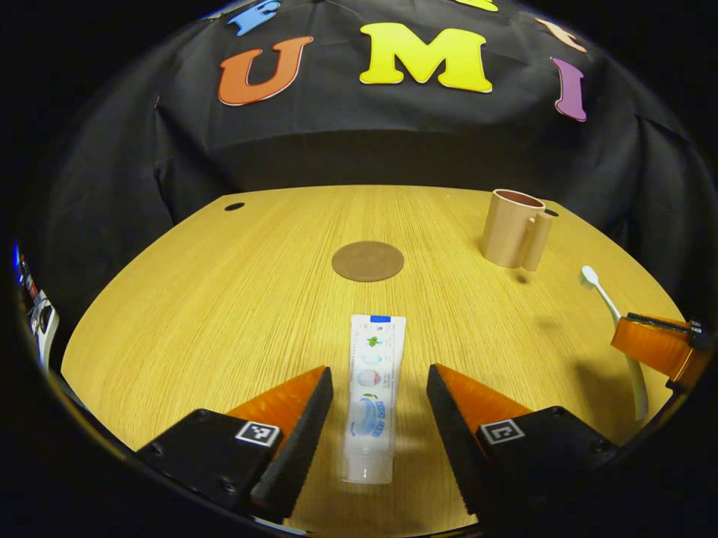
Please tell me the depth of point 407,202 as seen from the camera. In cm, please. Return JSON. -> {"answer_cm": 49.4}
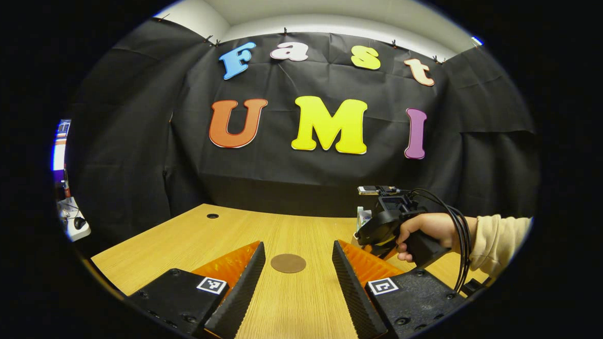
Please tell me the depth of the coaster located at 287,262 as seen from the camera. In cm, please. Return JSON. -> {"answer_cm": 34.6}
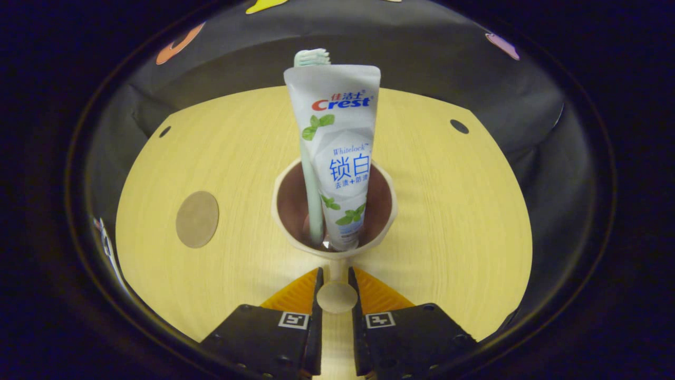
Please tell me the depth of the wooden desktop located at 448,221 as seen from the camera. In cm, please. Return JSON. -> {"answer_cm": 18.8}
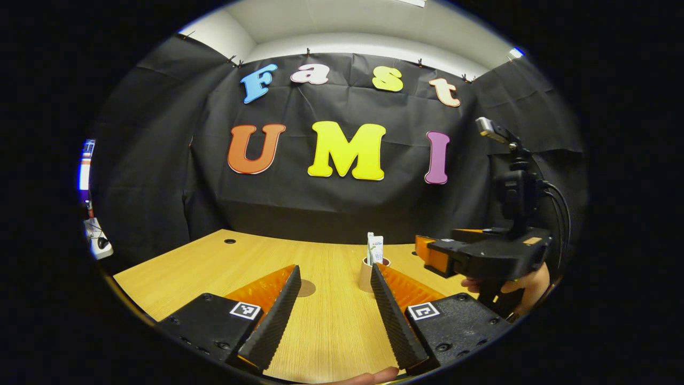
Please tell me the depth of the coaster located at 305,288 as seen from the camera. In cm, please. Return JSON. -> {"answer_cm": 37.2}
